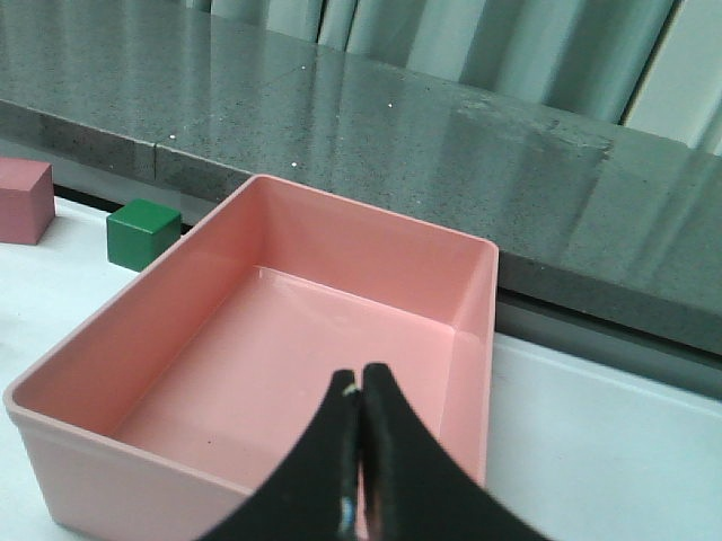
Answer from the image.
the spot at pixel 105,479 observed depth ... 11.0 in
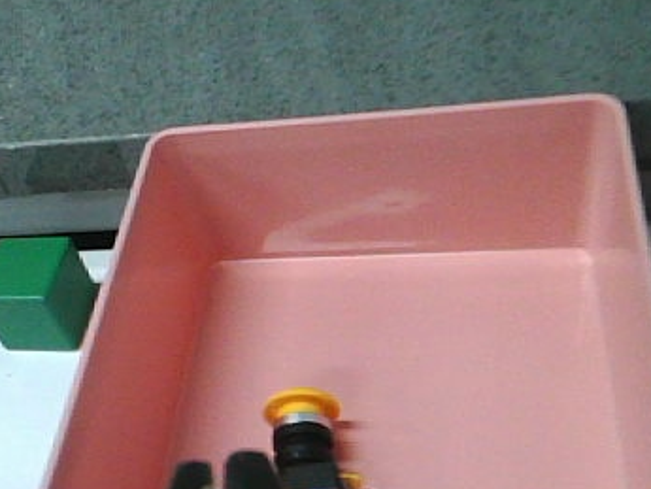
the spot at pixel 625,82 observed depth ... 18.9 in
